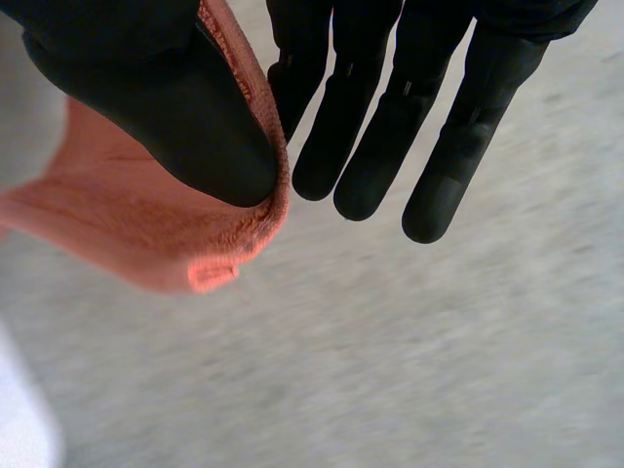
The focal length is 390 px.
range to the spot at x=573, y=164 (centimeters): 59.9
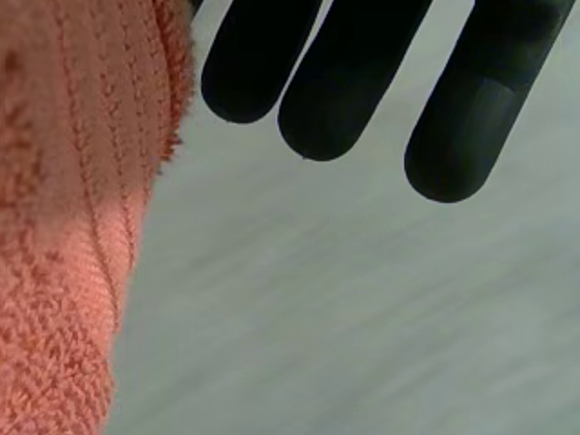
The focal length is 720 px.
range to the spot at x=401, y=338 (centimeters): 51.0
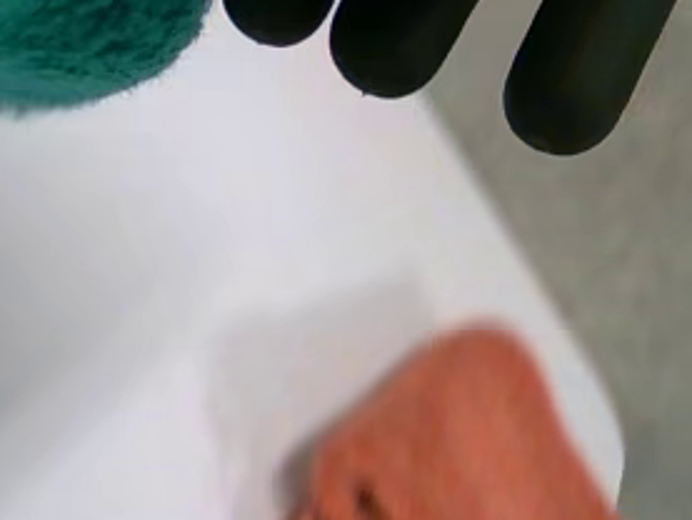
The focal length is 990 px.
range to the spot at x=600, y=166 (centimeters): 70.7
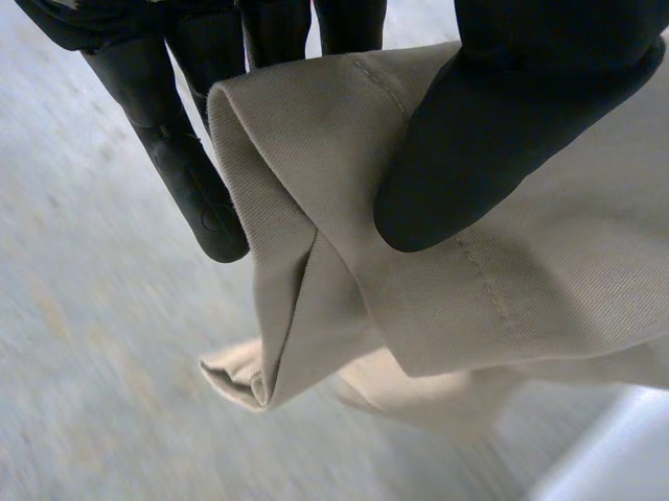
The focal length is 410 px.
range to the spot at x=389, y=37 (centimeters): 75.6
